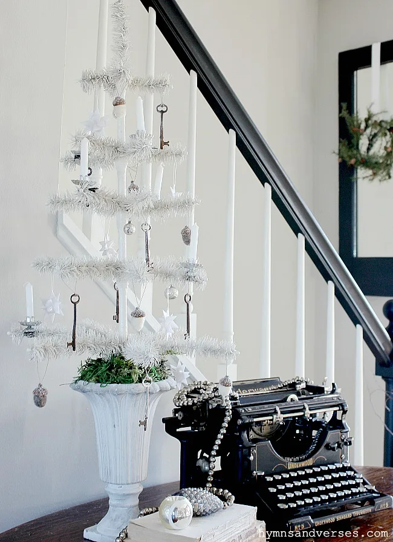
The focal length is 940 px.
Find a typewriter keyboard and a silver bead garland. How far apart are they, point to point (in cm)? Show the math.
Typewriter keyboard: at (315, 492), depth ≈ 154.2 cm
Silver bead garland: at (208, 488), depth ≈ 147.5 cm
Offset in the image plane ≈ 17.6 cm
Depth offset = 154.2 − 147.5 = 6.7 cm
Straight-line distance = √(offset in the image plane² + depth offset²) = √(17.6² + 6.7²) = 18.8 cm
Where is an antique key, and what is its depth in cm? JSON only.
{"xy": [74, 326], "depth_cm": 138.6}
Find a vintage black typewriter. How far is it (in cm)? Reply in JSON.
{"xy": [277, 452], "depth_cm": 160.7}
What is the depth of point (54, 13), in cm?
166.9
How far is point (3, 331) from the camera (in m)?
1.557
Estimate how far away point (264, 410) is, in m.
1.564
